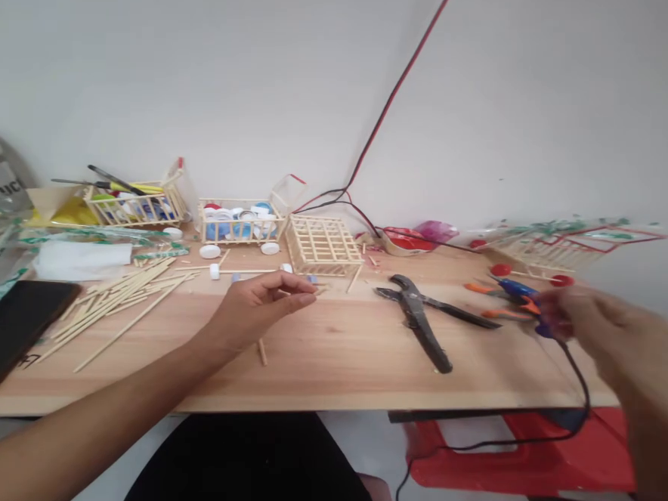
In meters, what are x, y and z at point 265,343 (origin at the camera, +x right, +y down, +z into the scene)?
(-0.082, 0.150, 0.275)

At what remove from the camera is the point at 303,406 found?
9.80 inches

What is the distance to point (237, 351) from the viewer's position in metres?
0.189

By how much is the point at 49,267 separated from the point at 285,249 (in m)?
0.350

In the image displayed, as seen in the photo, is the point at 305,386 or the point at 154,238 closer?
the point at 305,386

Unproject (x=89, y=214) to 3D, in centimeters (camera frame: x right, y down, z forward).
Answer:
(-40.4, -8.2, 31.8)

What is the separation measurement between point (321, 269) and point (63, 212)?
41.7cm

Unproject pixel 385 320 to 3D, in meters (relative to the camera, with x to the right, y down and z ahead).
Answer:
(0.069, 0.134, 0.367)

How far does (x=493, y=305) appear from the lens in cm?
49.2

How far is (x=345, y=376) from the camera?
280 mm

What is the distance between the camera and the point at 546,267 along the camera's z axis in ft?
1.901

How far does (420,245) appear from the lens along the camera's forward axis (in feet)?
1.823

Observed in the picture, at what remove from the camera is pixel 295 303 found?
0.230 meters

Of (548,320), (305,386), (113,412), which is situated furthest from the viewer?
(548,320)

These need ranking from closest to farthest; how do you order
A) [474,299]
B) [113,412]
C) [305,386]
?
[113,412]
[305,386]
[474,299]

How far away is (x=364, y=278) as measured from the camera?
17.49 inches

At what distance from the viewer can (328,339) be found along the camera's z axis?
30.9 centimetres

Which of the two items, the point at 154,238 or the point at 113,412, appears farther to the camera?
the point at 154,238

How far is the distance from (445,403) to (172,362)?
0.303 metres

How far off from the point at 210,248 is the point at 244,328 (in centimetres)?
21.4

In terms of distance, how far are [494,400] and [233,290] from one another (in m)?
0.348

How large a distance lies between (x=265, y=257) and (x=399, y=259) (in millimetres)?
280
